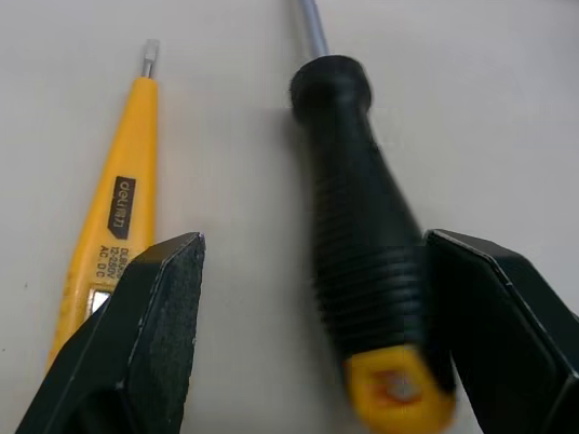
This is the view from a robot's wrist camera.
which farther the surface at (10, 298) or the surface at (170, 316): The surface at (10, 298).
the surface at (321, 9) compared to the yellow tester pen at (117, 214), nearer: The yellow tester pen at (117, 214).
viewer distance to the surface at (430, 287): 8 centimeters.
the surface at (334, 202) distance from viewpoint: 9 centimeters.
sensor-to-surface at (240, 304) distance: 10 centimeters.
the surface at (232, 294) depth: 10 centimeters.
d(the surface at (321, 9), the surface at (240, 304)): 9 centimeters.
